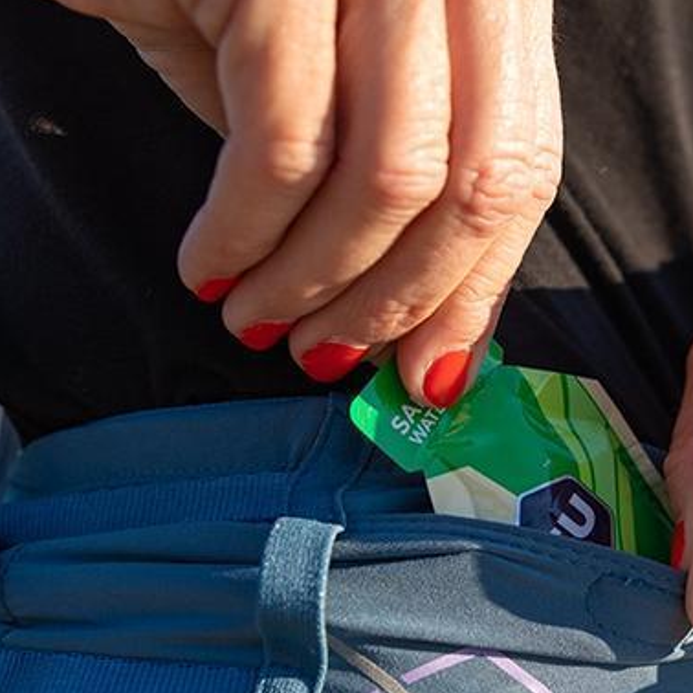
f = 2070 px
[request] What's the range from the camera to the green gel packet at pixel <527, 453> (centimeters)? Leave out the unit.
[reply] 48.5
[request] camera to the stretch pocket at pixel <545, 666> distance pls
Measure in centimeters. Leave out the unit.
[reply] 46.6
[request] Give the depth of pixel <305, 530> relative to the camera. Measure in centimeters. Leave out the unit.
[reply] 45.5
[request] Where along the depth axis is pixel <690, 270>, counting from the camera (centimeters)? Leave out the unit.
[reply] 57.7
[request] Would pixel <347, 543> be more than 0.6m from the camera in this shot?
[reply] No.
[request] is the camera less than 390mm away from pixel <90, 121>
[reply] No.
